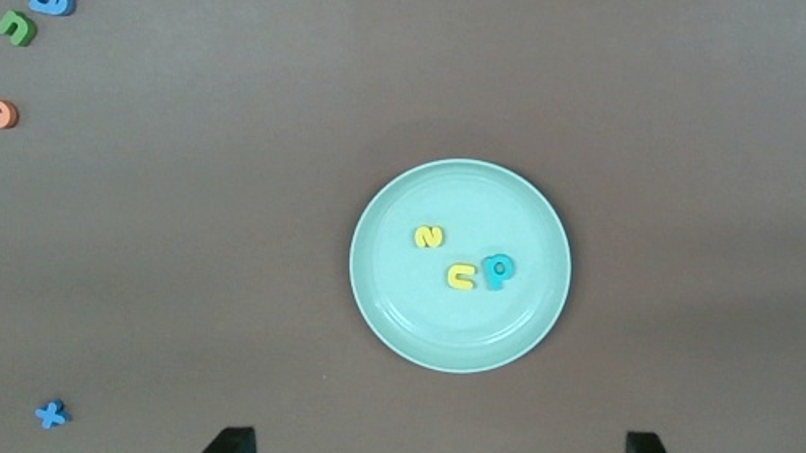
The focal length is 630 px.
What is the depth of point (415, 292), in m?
0.586
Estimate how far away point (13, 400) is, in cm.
62.4
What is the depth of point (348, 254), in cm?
58.8
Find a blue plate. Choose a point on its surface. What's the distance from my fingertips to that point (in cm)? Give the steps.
Where the fingertips would meet: pixel (446, 445), depth ≈ 16.4 cm
Blue plate: pixel (460, 251), depth ≈ 57.9 cm
Ahead = object depth - fingertip depth = 57.9 - 16.4 = 41.5 cm
Right of the fingertips ≈ -1.5 cm
Down from the fingertips ≈ -2.9 cm
Straight-line distance = √(ahead² + right² + down²) = √(41.5² + (-1.5)² + (-2.9)²) = 41.6 cm
